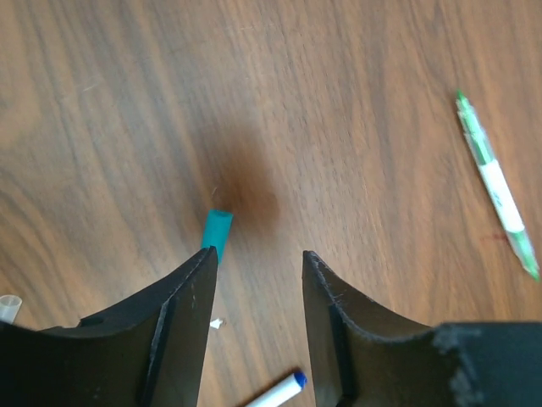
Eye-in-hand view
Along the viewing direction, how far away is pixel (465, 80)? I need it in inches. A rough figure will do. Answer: ~7 inches
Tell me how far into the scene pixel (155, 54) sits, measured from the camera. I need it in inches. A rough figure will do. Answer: ~6 inches
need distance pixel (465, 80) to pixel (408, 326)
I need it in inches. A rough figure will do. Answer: ~7 inches
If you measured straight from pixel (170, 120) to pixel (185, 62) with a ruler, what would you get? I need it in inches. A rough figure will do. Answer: ~1 inch
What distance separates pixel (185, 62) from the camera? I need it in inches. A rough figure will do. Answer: ~6 inches
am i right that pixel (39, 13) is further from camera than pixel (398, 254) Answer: no
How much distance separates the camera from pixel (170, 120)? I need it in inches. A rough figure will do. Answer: ~7 inches
